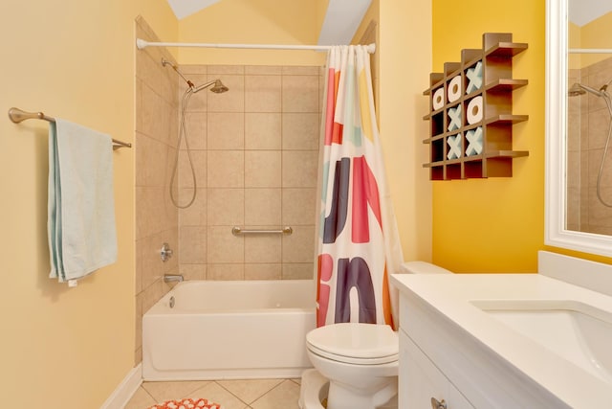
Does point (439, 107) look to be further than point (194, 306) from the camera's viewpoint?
No

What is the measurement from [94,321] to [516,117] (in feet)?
6.35

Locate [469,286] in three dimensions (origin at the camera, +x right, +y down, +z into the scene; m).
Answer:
(0.47, 0.24, 1.01)

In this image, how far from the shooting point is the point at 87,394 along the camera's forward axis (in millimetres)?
1481

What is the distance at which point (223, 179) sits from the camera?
113 inches

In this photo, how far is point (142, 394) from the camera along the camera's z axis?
1.91 m

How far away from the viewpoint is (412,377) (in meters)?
0.96

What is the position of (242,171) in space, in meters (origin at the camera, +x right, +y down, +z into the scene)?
(-0.52, -0.27, 2.88)

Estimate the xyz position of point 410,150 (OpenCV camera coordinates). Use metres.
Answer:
(0.63, -0.32, 2.09)

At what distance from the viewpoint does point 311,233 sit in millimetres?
2922

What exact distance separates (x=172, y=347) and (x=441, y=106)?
198cm

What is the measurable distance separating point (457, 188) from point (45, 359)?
1.90 meters

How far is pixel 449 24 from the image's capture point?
1.88 metres

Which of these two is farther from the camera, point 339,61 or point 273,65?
point 273,65

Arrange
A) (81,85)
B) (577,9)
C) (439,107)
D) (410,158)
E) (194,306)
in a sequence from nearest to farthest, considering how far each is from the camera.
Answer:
1. (577,9)
2. (81,85)
3. (439,107)
4. (410,158)
5. (194,306)

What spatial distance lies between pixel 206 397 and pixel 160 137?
165cm

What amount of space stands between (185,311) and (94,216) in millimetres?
926

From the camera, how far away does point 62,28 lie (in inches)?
52.2

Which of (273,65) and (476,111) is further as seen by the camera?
(273,65)

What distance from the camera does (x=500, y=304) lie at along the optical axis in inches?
34.6

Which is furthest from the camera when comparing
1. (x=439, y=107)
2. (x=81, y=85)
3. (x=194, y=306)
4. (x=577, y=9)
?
(x=194, y=306)

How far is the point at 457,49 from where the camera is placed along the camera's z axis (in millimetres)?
1802

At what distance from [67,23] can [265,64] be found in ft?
5.59
